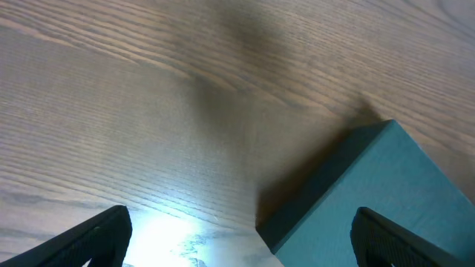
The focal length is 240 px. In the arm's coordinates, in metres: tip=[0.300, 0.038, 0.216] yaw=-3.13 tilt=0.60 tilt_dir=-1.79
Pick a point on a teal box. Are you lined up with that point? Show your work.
Teal box: pixel (399, 170)
Going straight down, the gripper lands at: (210, 181)
Error right in the image ≈ 0.228 m
Error up in the image ≈ 0.016 m
Image right, in the arm's axes = (cos(yaw), sin(yaw)) = (cos(-3.13), sin(-3.13)) = (-1.000, -0.012)
Image up, in the arm's axes = (-sin(yaw), cos(yaw)) = (0.012, -1.000)
Move = error right * image right + error up * image up = 0.228 * (-1.000, -0.012) + 0.016 * (0.012, -1.000) = (-0.228, -0.019) m
New position = tip + move = (0.300, 0.038) + (-0.228, -0.019) = (0.072, 0.019) m
Length of the move = sqrt((-0.228)^2 + (-0.019)^2) = 0.229 m
Lined up (within 0.02 m)? 0.229 >= 0.02, so no
